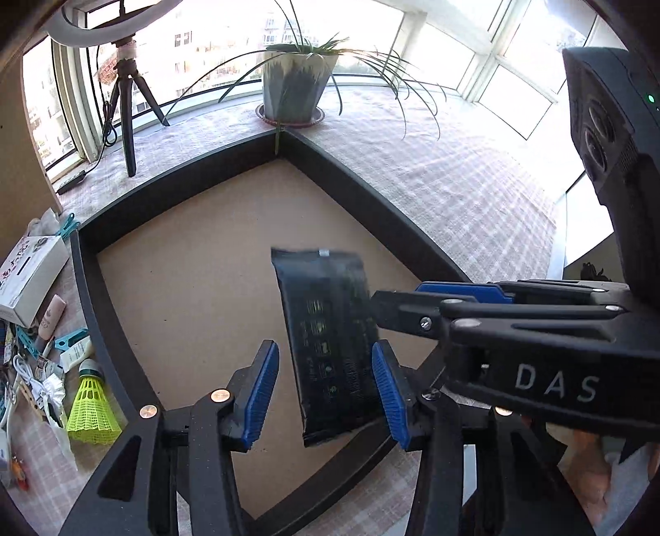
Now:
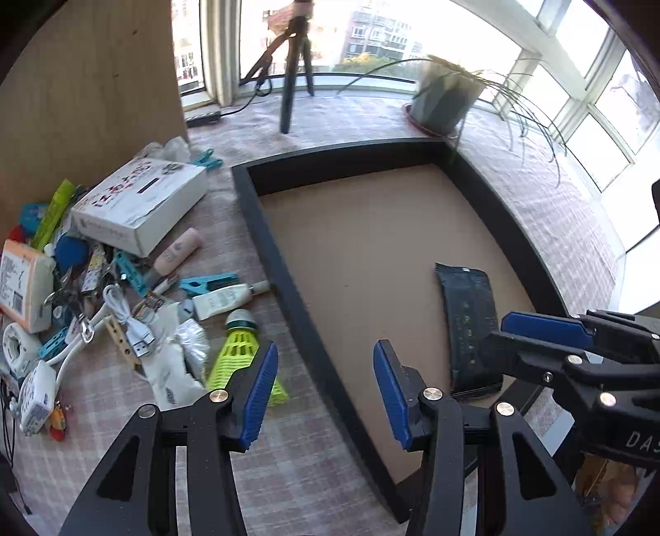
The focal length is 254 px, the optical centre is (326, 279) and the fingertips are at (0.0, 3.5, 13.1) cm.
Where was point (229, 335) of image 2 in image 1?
[81, 382]
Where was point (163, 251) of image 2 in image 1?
[42, 319]
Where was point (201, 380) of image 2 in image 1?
[61, 422]
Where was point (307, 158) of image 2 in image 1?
[138, 196]
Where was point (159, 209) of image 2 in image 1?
[28, 286]
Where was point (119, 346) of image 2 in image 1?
[30, 403]
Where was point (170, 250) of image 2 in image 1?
[44, 317]
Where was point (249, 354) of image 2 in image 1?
[91, 397]
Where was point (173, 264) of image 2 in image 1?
[49, 328]
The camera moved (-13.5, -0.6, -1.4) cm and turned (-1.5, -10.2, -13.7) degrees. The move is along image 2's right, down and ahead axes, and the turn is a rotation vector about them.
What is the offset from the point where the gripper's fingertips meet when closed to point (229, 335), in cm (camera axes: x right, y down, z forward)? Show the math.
In image 1: (81, 382)
Lens distortion: too large to triangulate
Estimated depth ≈ 18.9 cm
Right of the camera ≈ -7.7 cm
Down from the camera ≈ 4.4 cm
From the fingertips = (right, down, depth) - fingertips = (-7.7, 4.4, 18.9) - (0.0, 3.5, 13.1) = (-7.7, 0.9, 5.8) cm
Between the fingers? no
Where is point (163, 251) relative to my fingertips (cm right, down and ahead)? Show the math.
In image 1: (42, 319)
Lens distortion: too large to triangulate
Estimated depth ≈ 21.2 cm
Right of the camera ≈ -15.9 cm
Down from the camera ≈ -2.8 cm
From the fingertips = (right, down, depth) - fingertips = (-15.9, -2.8, 21.2) - (0.0, 3.5, 13.1) = (-15.9, -6.3, 8.1) cm
Between the fingers? no
